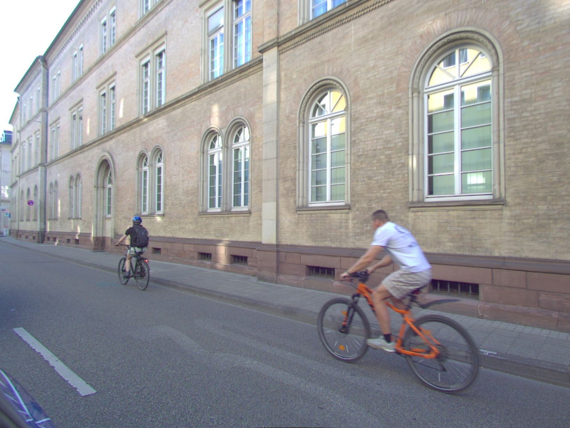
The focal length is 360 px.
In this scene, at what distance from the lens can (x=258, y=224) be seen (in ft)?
32.6

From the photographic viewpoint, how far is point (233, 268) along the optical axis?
10.4 metres

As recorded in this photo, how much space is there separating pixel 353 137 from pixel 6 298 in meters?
7.67

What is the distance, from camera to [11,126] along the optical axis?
44.3m

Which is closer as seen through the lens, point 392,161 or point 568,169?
point 568,169

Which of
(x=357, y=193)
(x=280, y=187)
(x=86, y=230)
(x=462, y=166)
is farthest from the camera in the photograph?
(x=86, y=230)

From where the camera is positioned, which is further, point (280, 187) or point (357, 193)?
point (280, 187)

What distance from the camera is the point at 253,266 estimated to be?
9.90 meters

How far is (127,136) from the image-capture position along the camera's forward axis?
659 inches

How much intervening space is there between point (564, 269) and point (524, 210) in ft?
2.99

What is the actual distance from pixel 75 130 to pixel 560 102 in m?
24.9

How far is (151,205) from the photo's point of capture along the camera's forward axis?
14982 millimetres

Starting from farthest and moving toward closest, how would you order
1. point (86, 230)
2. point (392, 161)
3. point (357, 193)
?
point (86, 230)
point (357, 193)
point (392, 161)

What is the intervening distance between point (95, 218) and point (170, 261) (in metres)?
9.06

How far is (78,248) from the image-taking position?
21313 millimetres

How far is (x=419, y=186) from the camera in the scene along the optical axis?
629 centimetres

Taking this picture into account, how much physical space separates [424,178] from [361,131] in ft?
5.27

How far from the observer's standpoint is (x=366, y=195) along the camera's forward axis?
279 inches

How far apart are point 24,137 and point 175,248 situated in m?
29.5

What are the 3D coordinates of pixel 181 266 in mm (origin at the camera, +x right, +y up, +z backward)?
(-3563, -1753, -12405)

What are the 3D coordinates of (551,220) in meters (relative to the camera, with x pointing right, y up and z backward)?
(3.77, -0.09, -4.91)

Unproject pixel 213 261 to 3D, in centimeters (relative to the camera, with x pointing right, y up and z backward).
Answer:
(-223, -146, -1126)
